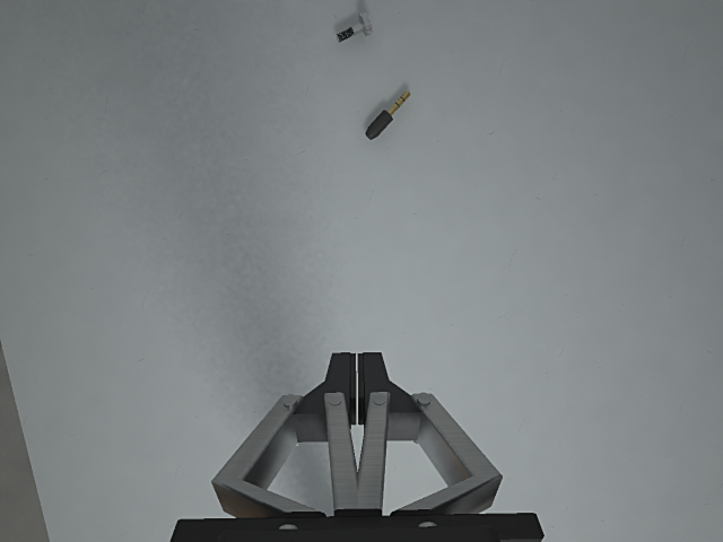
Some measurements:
| finger-to-plug gap | 28.6 cm |
| the bolt approach depth from fingertips | 31.5 cm |
| the bolt sideways correction | Right: 0.3 cm |
| point (493,299) forward offset from the gripper tips along the gripper's pointing direction | 21.6 cm |
| distance from fingertips to point (139,475) | 40.2 cm |
| forward distance from the jaw tips along the gripper's pointing direction to point (107,213) | 24.2 cm |
| required lateral move for point (107,213) | Left |
